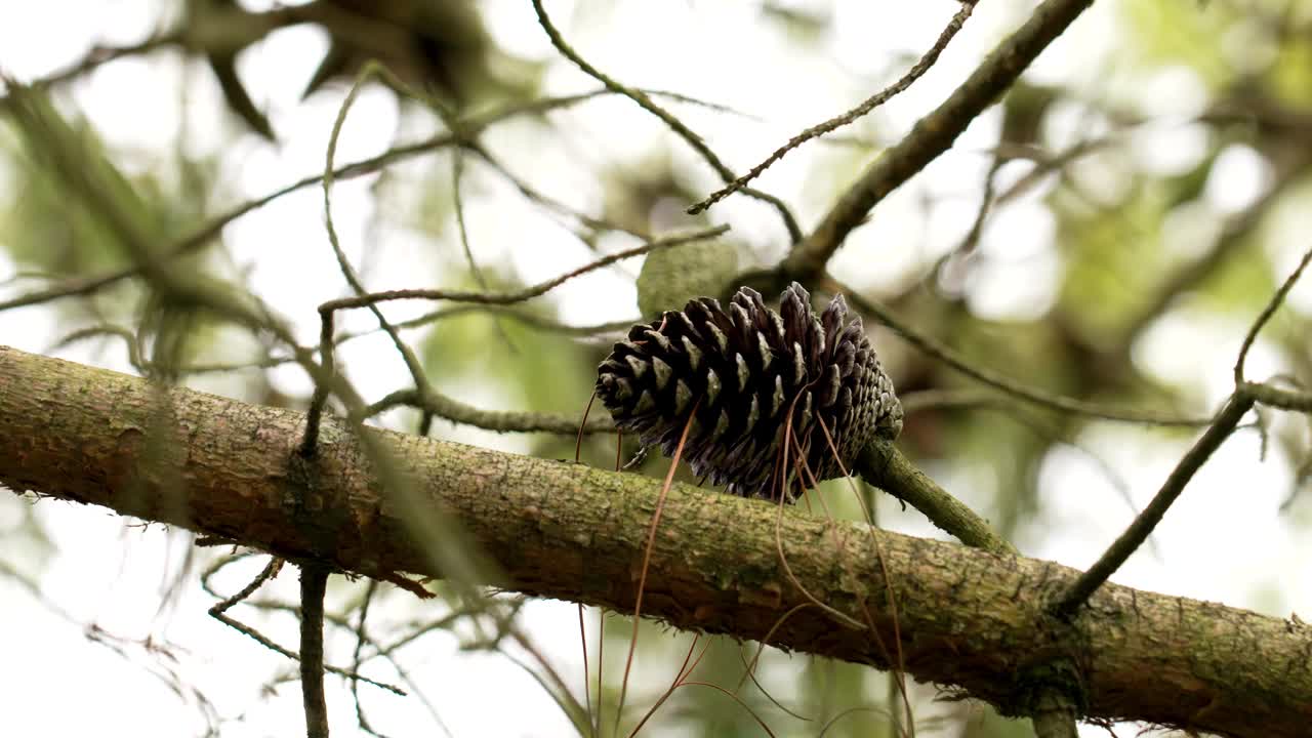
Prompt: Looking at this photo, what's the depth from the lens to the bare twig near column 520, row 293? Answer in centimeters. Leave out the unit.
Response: 37.7

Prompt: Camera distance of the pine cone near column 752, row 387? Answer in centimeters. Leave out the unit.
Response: 44.4

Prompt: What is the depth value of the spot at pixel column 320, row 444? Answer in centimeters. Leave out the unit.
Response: 44.0

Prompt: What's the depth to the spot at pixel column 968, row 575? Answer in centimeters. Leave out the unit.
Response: 43.2

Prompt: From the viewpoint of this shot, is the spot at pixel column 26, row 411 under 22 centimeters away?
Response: no

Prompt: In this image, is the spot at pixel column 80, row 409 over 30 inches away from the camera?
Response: no

